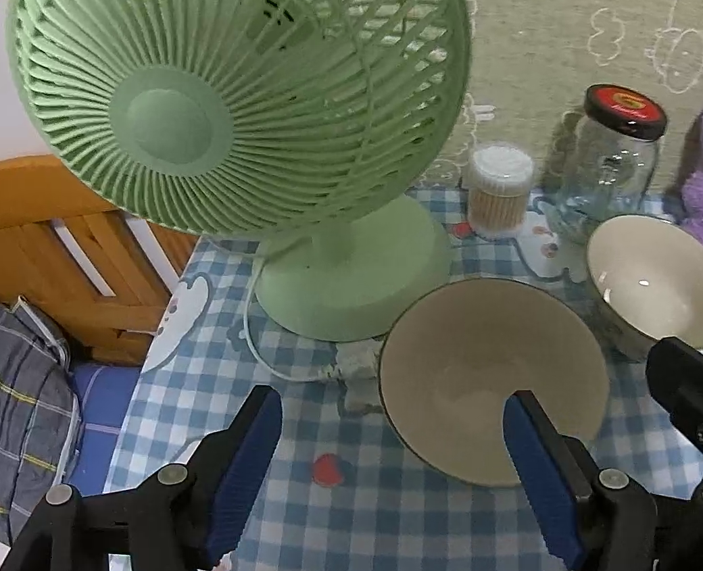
How far from the camera would you say the checked tablecloth near <386, 570> is? No need to be exact. 8 inches
Which lies at the greater depth: the spot at pixel <88, 475> or the spot at pixel <573, 83>? The spot at pixel <88, 475>
How far does the camera sit from the spot at pixel <568, 192>? No need to be exact. 12 inches
I'm wondering how far the spot at pixel <359, 492> is from the checked tablecloth near <386, 570>. No need to be exact. 2 inches
Need depth of the spot at pixel <97, 436> from the camera. No need to be exact. 23 inches
